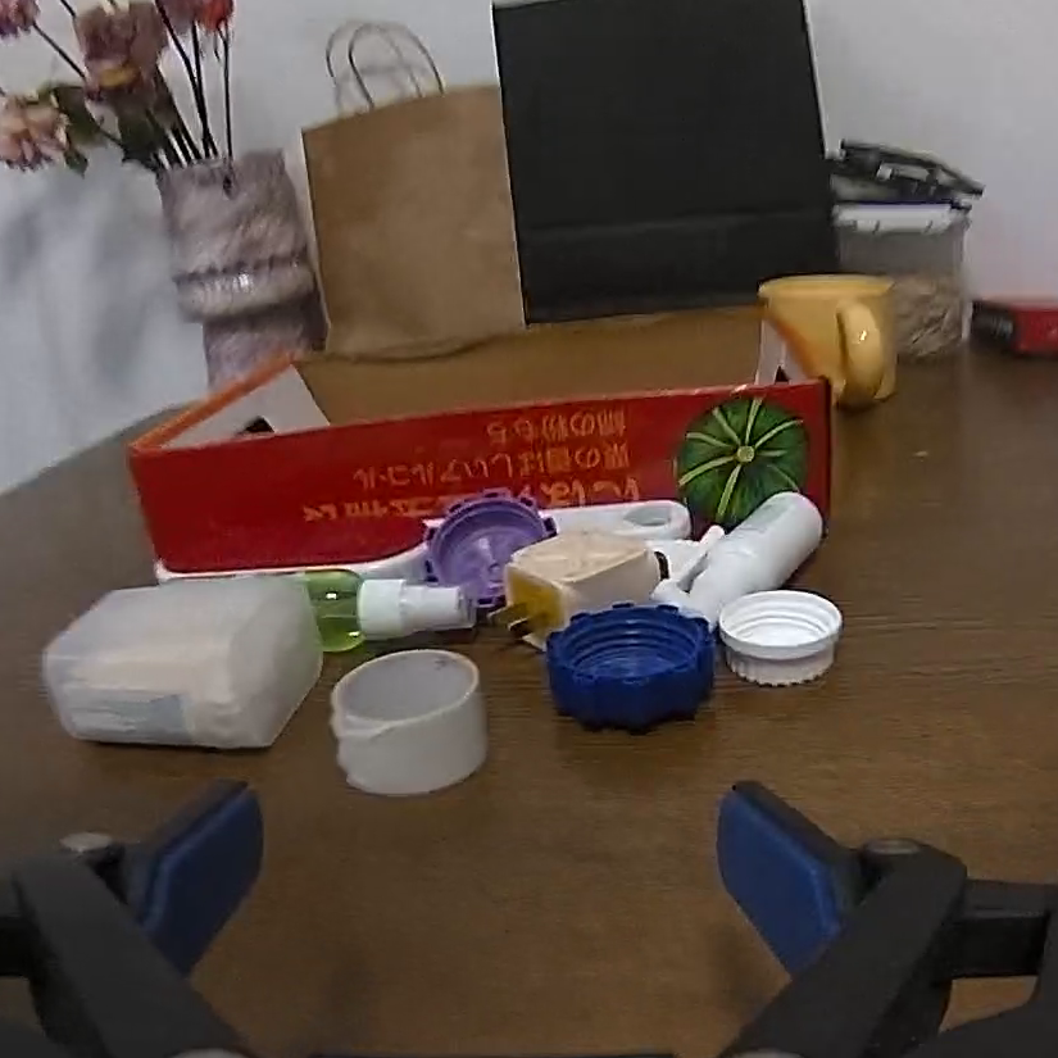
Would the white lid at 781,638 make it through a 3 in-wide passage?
Yep.
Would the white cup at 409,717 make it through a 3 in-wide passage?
Yep.
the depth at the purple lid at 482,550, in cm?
38.6 cm.
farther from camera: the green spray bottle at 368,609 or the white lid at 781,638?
The green spray bottle.
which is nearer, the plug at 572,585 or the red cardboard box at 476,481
The plug.
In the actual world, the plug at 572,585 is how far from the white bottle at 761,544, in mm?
79 mm.
